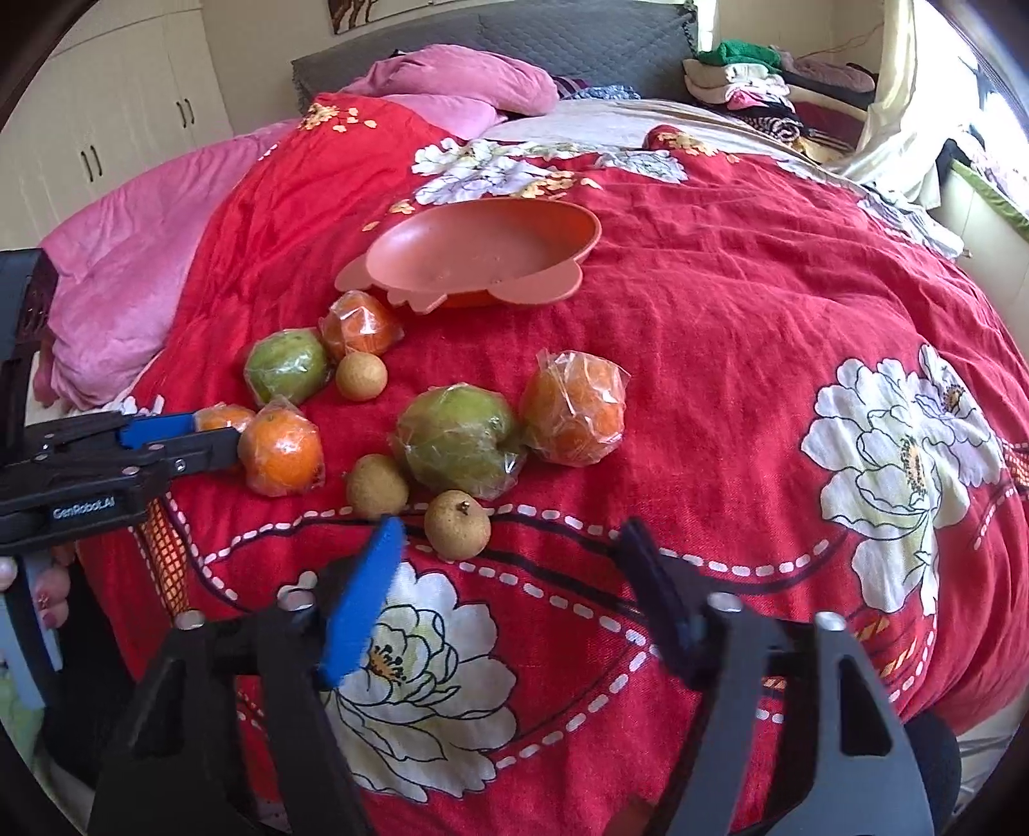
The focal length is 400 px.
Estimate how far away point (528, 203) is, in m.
0.259
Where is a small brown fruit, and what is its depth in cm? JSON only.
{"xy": [455, 521], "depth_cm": 12.8}
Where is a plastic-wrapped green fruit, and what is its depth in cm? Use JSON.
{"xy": [455, 439], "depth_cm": 13.2}
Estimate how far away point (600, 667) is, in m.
0.097
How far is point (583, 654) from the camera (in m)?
0.099
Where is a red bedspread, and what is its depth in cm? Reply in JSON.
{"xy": [827, 419], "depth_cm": 12.5}
